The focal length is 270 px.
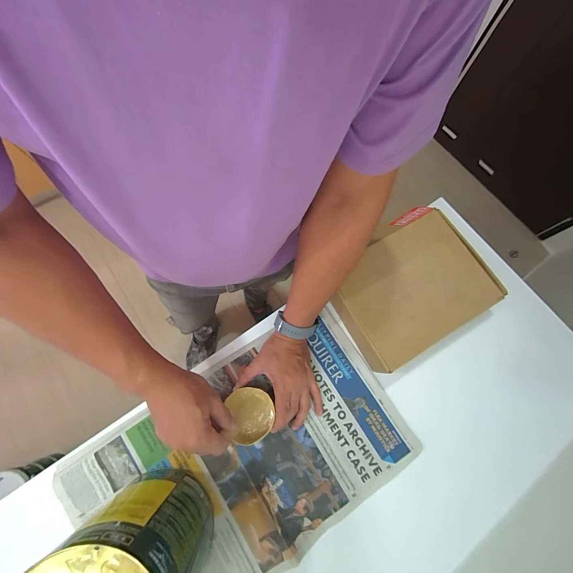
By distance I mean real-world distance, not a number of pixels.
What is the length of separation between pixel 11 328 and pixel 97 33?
159.0cm

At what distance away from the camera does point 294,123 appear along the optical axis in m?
0.189

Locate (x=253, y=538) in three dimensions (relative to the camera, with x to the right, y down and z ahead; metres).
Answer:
(-0.050, 0.384, 0.410)

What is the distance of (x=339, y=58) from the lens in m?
0.162

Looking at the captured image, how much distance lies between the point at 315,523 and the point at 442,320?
1.242ft

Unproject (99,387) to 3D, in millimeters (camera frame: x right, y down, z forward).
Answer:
(-816, 439, 1172)

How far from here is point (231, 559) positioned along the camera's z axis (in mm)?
400

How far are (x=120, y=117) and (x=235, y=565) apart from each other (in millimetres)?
567

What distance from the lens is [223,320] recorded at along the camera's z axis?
4.200 feet

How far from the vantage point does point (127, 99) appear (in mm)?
163

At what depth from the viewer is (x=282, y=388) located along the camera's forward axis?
422 millimetres

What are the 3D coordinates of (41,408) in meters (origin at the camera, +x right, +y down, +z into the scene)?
(-1.011, 0.504, 1.109)

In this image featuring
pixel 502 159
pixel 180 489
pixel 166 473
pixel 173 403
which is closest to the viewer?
pixel 173 403

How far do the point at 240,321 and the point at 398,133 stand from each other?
115.1 cm

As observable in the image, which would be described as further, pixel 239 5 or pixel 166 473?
pixel 166 473

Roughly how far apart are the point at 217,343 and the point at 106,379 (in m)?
0.502

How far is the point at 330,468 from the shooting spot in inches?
17.33

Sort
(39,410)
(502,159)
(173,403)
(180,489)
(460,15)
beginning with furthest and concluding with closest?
(502,159), (39,410), (180,489), (173,403), (460,15)

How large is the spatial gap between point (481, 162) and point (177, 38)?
181.0cm

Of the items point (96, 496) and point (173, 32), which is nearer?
point (173, 32)

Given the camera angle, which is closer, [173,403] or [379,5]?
[379,5]

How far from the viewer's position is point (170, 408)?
1.101ft

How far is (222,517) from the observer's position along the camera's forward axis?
419 millimetres
